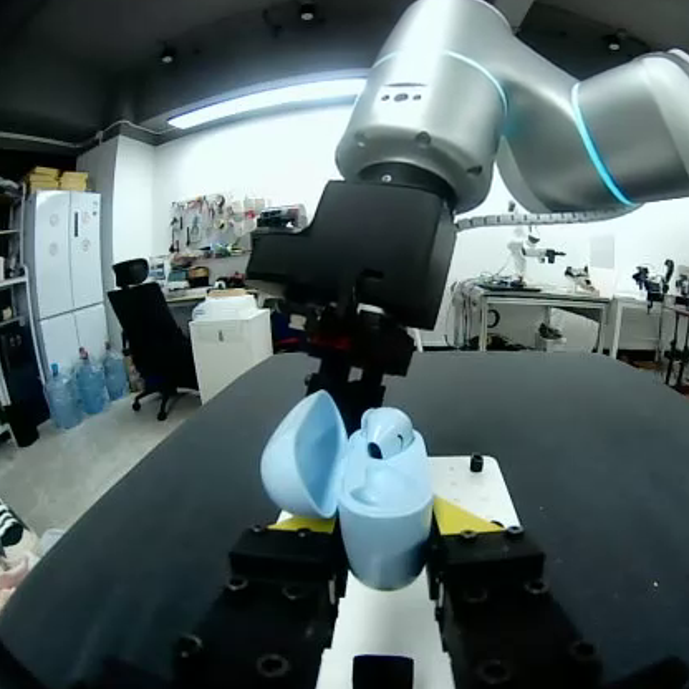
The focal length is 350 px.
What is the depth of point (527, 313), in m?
2.98
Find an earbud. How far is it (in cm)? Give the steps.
Location: (388, 428)
Endpoints: (363, 433), (413, 433)
Size in the image = 413 - 363 = 50 px
Physical size ≈ 1.5 cm
Distance from the camera = focal length · physical size / size in the image = 350 · 1.5 / 50 = 10.5 cm
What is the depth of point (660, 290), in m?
2.26
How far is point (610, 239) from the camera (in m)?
2.31
